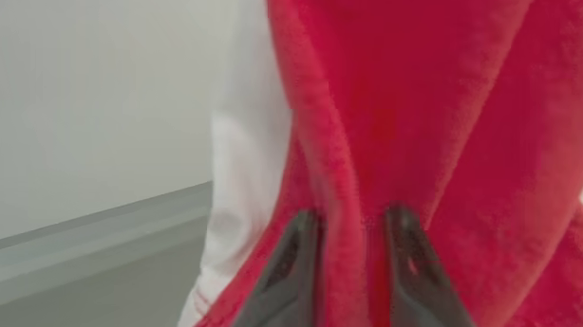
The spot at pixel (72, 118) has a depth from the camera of 751 millimetres.
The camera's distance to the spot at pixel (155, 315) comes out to 731 millimetres.
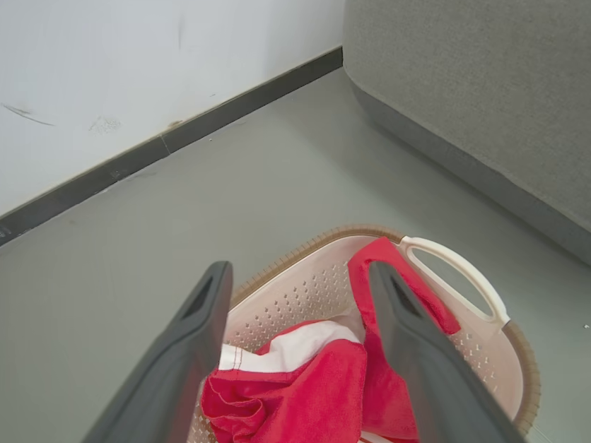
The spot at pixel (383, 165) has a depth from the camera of 603 millimetres.
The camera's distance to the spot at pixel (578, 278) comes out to 456 millimetres.
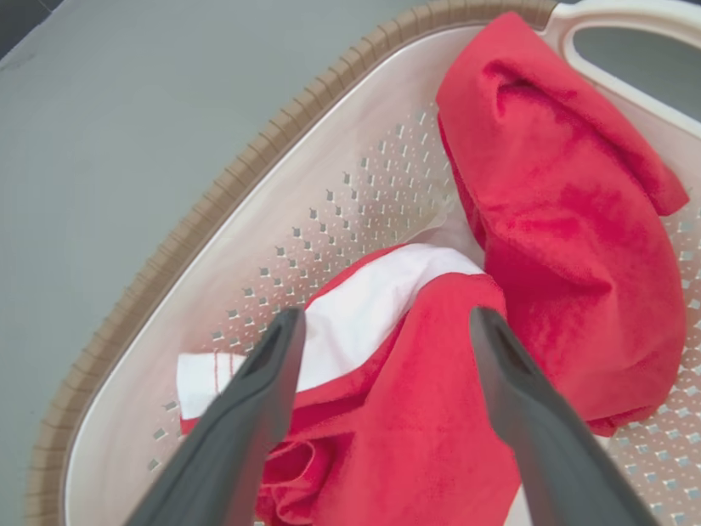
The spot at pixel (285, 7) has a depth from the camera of 421 millimetres.
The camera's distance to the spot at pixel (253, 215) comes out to 183 millimetres.
